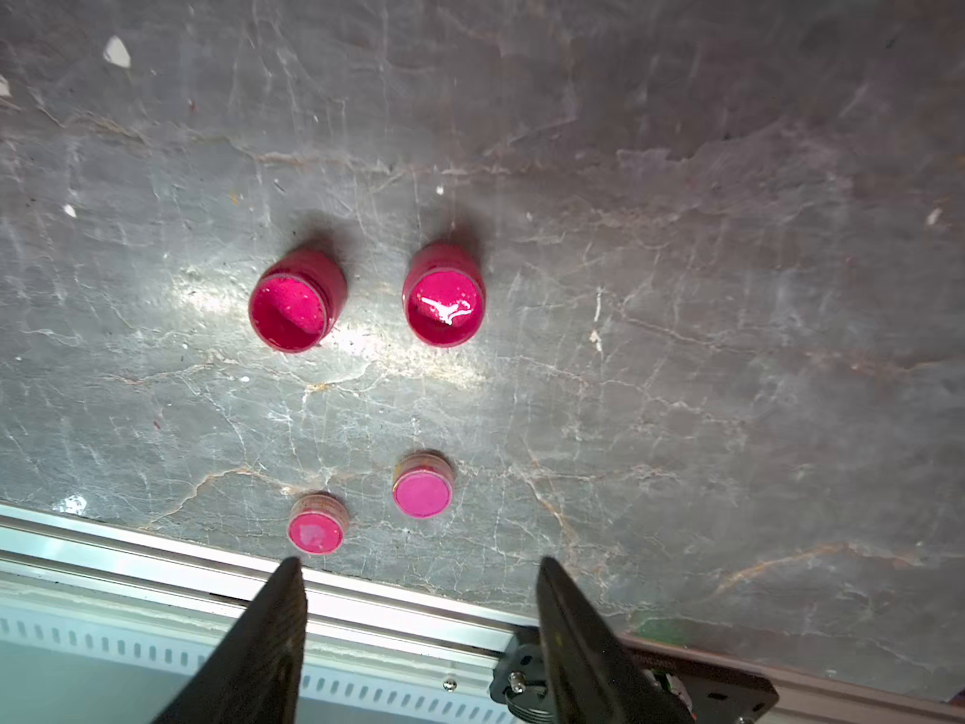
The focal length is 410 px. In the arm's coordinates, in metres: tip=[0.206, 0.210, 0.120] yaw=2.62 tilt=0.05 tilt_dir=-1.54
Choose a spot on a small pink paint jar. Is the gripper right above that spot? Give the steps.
Small pink paint jar: pixel (425, 476)
Spot straight below the gripper: (433, 364)
Offset right in the image ≈ -0.003 m
Offset up in the image ≈ -0.056 m
Image right, in the arm's axes = (cos(yaw), sin(yaw)) = (cos(2.62), sin(2.62)) = (-0.867, 0.498)
Image up, in the arm's axes = (-sin(yaw), cos(yaw)) = (-0.498, -0.867)
Move = offset right × image right + offset up × image up = -0.003 × (-0.867, 0.498) + (-0.056) × (-0.498, -0.867) = (0.030, 0.047) m
New position = tip + move = (0.206, 0.210) + (0.030, 0.047) = (0.236, 0.257) m
Length of the move = √(0.030² + 0.047²) = 0.056 m
Lined up (within 0.02 m)? 0.056 ≥ 0.02, so no
